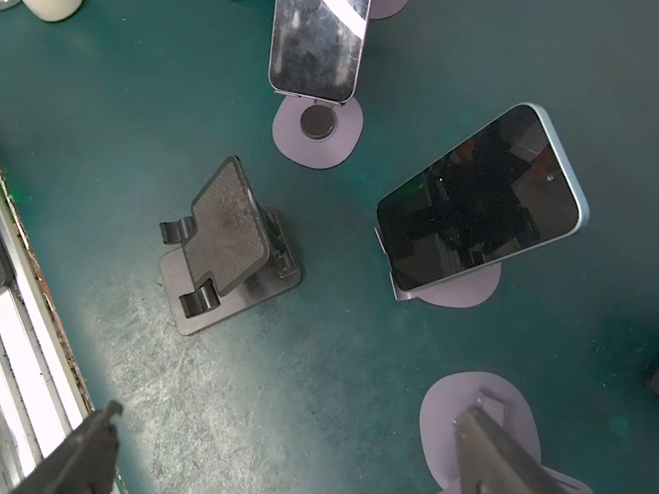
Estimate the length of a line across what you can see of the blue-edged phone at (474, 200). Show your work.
True size ≈ 7.0 cm
Opposite edges: (454, 148), (498, 262)
Apparent size = √((498 - 454)² + (262 - 148)²) = 122 px
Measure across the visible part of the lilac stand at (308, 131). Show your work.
True size ≈ 8.4 cm
Opposite edges: (272, 130), (361, 134)
Apparent size = √((361 - 272)² + (134 - 130)²) = 89 px
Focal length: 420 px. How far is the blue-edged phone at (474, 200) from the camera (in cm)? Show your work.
Depth = focal length · true size / apparent size = 420 · 7.0 / 122 = 24.1 cm
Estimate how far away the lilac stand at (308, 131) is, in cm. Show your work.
Depth = focal length · true size / apparent size = 420 · 8.4 / 89 = 39.6 cm
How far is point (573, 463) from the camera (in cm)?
29.8
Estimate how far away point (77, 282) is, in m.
0.382
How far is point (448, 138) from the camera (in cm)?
38.2
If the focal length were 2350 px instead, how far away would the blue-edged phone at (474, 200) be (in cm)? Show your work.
Depth = focal length · true size / apparent size = 2350 · 7.0 / 122 = 134.8 cm
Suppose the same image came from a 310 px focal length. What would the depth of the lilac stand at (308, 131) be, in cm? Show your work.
Depth = focal length · true size / apparent size = 310 · 8.4 / 89 = 29.3 cm
